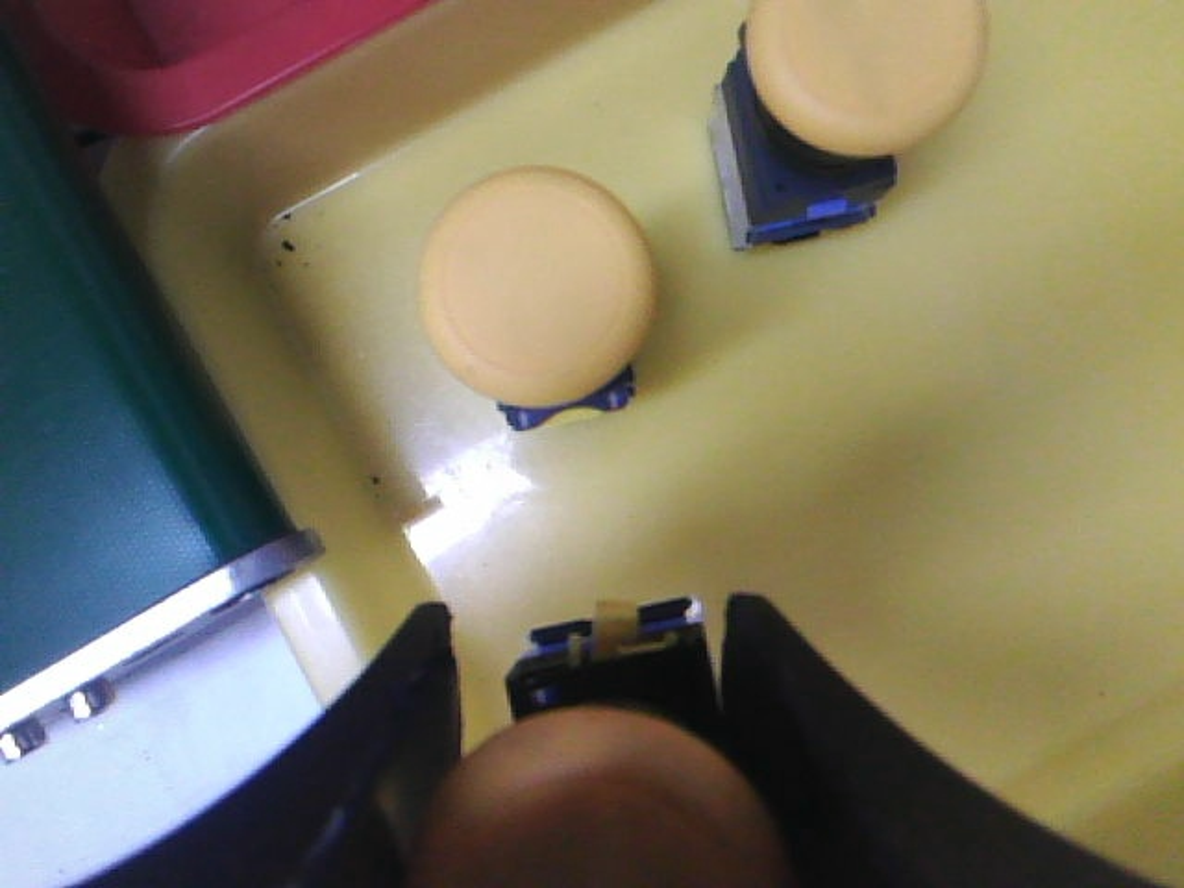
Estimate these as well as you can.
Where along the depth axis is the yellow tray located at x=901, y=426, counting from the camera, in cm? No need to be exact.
22 centimetres.
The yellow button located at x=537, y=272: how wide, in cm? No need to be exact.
4 centimetres.
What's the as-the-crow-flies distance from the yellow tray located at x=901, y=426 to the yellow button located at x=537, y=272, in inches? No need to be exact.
5 inches.
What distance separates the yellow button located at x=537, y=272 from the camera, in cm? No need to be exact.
15 centimetres.
